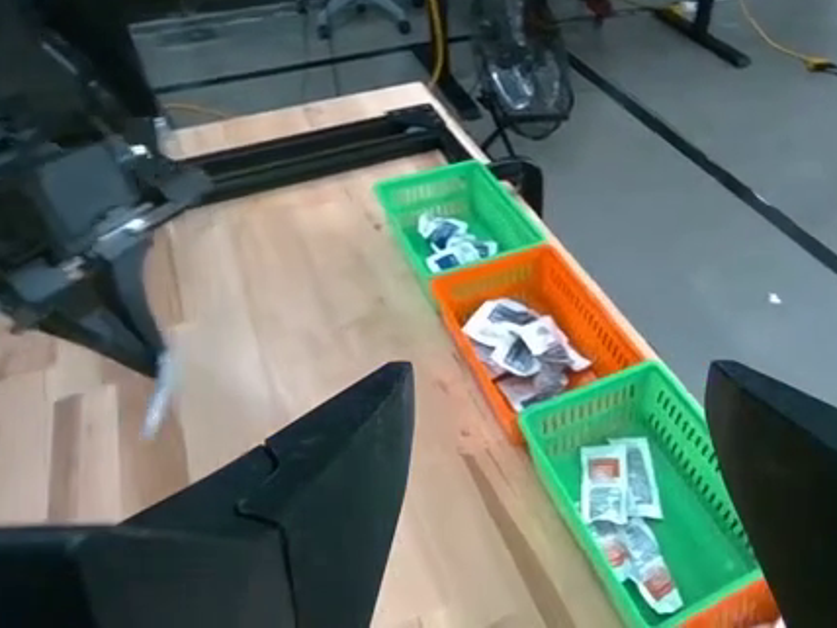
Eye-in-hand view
In this picture, the white packet located at 605,499 is left of the gripper or right?

Right.

The white packet located at 605,499 — how far ahead of the fingertips along the approach axis? Roughly is fine.

About 0.24 m.

the green basket located at 636,403 less than 0.2 m from the end effector fingertips
Return a boolean.

False

End effector frame, image vertical: up or down toward the white packet located at 605,499?

Down.

